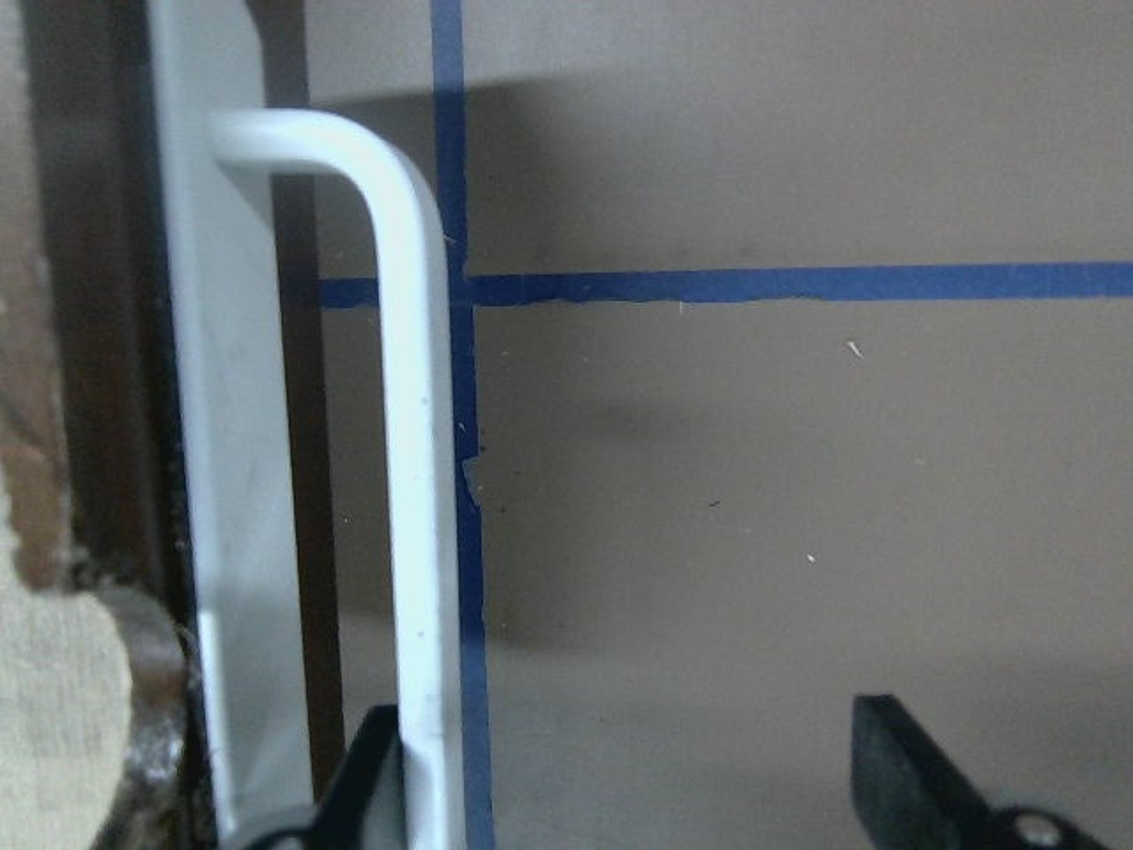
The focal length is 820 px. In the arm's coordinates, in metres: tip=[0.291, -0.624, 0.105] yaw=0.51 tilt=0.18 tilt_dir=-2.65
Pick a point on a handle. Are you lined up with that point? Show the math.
Handle: at (266, 140)
Going straight down, the gripper lands at: (670, 577)
Error right in the picture ~ -0.050 m
Error up in the picture ~ 0.106 m
Picture right, in the arm's axes = (cos(yaw), sin(yaw)) = (cos(0.51), sin(0.51)) = (0.873, 0.488)
Picture up, in the arm's axes = (-sin(yaw), cos(yaw)) = (-0.488, 0.873)
Move = error right * picture right + error up * picture up = -0.050 * (0.873, 0.488) + 0.106 * (-0.488, 0.873) = (-0.095, 0.068) m
Goal = tip + move = (0.291, -0.624) + (-0.095, 0.068) = (0.196, -0.556) m
Length of the move = sqrt((-0.095)**2 + 0.068**2) = 0.117 m
Lined up (within 0.02 m)? 0.117 >= 0.02, so no
